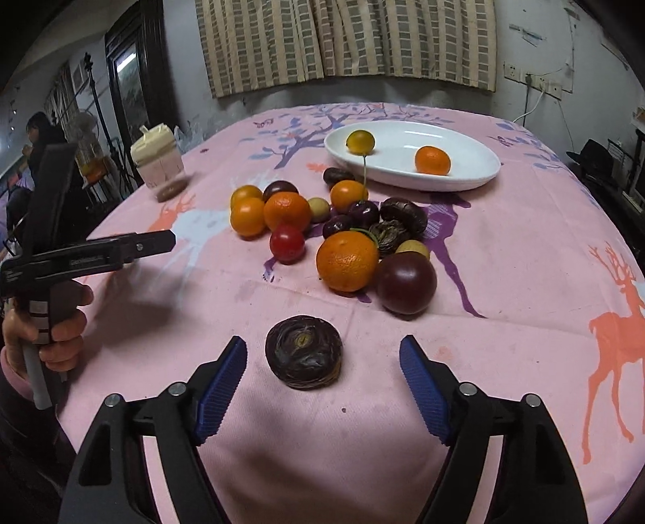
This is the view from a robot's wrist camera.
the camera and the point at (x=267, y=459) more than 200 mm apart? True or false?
false
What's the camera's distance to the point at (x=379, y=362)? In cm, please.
13.8 cm
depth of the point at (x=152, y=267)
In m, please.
0.228 m
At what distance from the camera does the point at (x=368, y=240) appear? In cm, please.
16.8 cm
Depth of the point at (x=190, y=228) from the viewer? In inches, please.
10.5 in
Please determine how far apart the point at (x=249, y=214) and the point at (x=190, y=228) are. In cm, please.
10.4 cm
